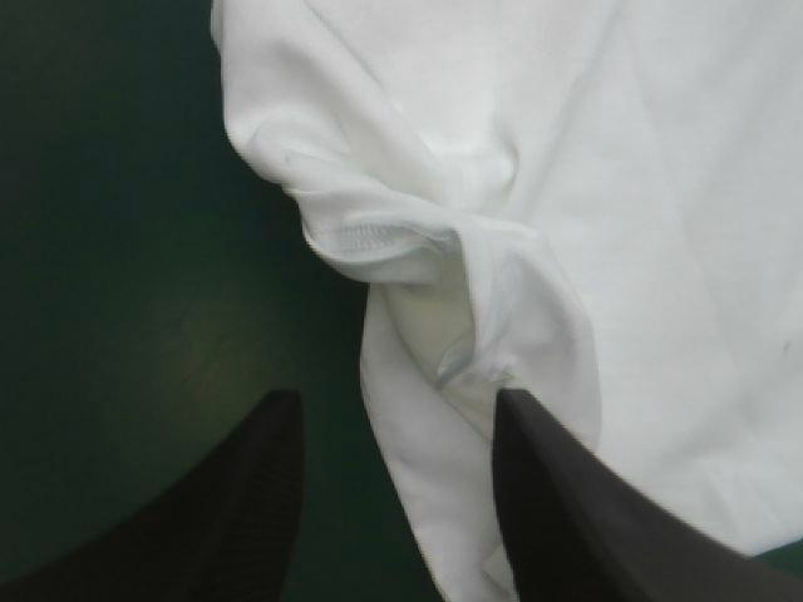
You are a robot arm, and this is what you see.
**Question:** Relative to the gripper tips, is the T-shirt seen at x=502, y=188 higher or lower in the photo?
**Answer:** higher

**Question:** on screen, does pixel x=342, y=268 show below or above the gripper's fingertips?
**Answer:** above

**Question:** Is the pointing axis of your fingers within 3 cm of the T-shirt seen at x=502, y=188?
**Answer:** no

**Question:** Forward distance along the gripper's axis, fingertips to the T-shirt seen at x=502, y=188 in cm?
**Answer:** about 8.7 cm

